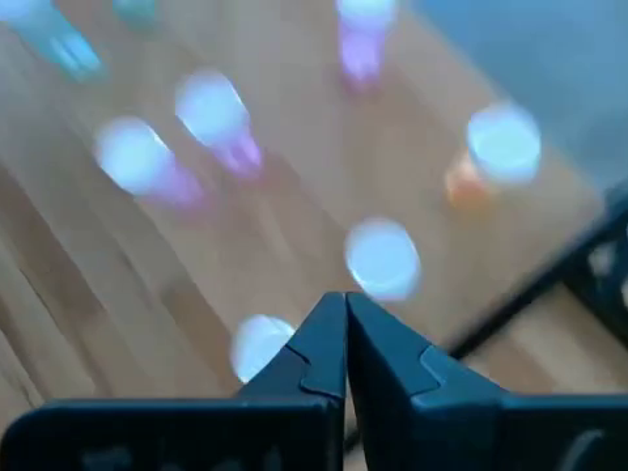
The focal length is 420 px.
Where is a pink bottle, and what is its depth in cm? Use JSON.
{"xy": [212, 111], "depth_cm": 17.6}
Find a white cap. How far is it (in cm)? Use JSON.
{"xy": [503, 130], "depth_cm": 16.4}
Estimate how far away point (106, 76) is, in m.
0.252
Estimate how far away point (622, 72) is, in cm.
96.7
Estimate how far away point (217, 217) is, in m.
0.231
